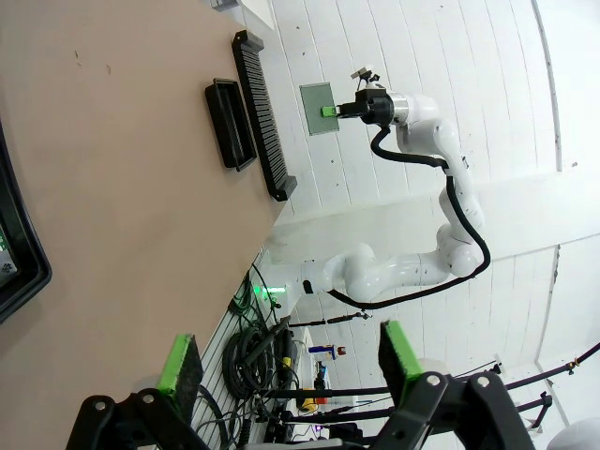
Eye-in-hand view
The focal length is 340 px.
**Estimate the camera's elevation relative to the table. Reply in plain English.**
It's 262 millimetres up.

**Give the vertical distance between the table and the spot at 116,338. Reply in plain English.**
Its height is 0 millimetres.

